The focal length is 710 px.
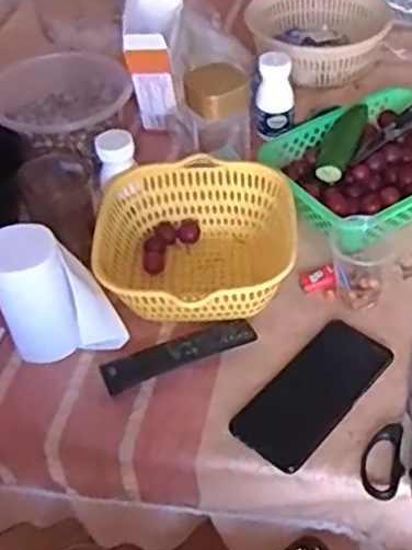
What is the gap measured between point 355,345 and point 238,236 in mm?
201

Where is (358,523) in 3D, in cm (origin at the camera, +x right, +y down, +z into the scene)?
(14.2, 22.8, 64.7)

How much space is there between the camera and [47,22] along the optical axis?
3.775ft

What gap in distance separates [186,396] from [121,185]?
0.825ft

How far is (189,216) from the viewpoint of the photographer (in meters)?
0.808

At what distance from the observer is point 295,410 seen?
0.644 meters

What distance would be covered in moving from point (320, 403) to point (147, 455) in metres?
0.160

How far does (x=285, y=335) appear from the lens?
70.9 cm

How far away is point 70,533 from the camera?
1.042 metres

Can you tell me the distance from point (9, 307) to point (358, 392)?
1.049 feet

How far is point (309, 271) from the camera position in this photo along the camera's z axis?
756 millimetres

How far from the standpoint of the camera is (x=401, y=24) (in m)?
1.073

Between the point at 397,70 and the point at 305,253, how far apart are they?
1.387 feet

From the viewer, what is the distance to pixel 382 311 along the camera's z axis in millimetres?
717

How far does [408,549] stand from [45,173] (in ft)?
1.674

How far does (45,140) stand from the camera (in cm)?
87.4

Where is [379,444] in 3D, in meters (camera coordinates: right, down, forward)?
(0.153, 0.147, 0.611)

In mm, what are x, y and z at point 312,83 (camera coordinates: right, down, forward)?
(151, -267, 980)
